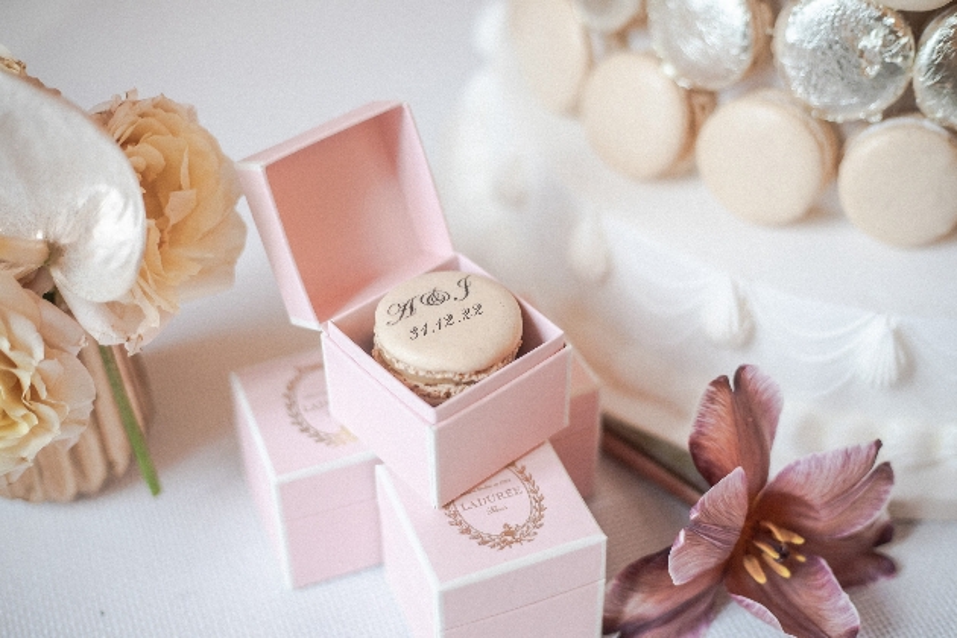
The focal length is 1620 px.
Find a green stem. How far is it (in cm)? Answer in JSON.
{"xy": [129, 421], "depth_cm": 49.1}
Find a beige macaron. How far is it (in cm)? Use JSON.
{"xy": [445, 331], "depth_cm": 45.7}
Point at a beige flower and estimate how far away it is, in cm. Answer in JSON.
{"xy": [170, 216], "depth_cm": 45.4}
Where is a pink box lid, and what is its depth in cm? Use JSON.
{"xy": [347, 211], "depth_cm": 49.9}
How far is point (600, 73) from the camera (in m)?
0.495
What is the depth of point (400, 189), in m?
0.509
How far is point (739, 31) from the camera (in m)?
0.454
